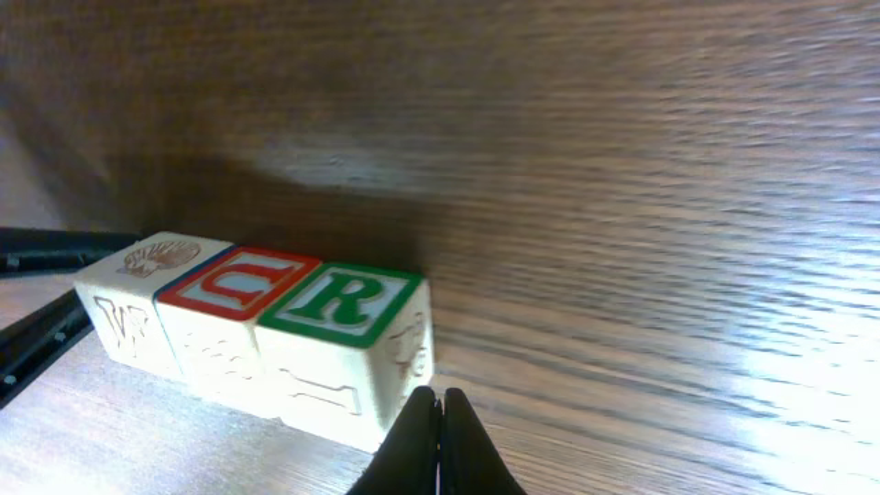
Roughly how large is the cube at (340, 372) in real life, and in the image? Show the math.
Real size: about 4.1 cm
Endpoints: (331, 439), (356, 266)
Size in the image = sqrt((356 - 331)^2 + (439 - 266)^2) = 175 px
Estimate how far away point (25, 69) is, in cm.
13.3
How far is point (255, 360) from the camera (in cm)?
10.1
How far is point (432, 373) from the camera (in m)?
0.122
